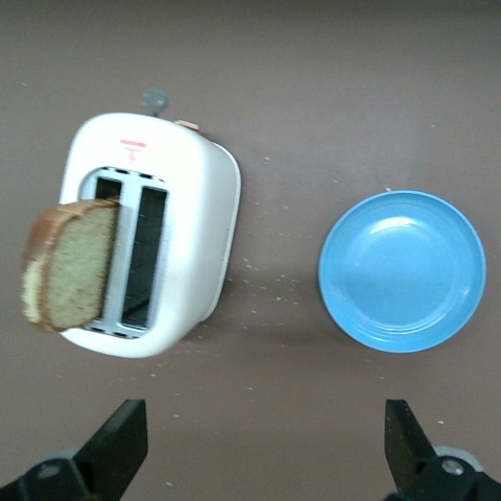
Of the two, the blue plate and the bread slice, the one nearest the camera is the bread slice.
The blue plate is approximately 19.7 centimeters in width.
